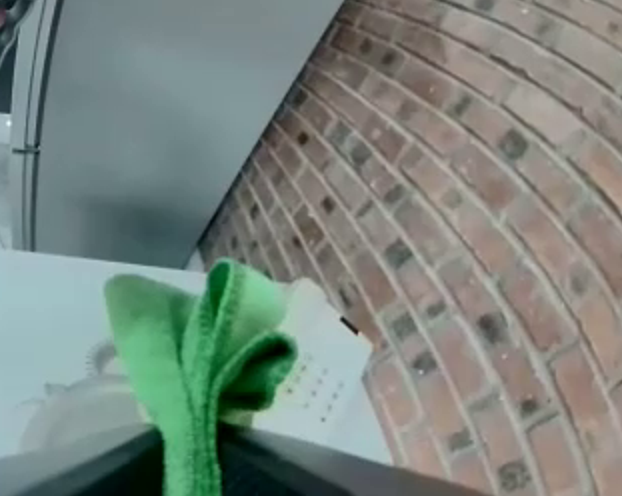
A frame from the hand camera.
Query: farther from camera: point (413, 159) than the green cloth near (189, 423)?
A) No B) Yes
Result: B)
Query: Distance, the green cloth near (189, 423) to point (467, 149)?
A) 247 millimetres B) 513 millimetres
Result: B)
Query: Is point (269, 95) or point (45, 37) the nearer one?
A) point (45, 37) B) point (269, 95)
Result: A)
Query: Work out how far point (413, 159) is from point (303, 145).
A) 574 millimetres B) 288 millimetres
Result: B)
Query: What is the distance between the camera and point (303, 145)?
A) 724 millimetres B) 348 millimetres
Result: A)
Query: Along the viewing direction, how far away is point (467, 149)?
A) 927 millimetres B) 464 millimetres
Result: B)
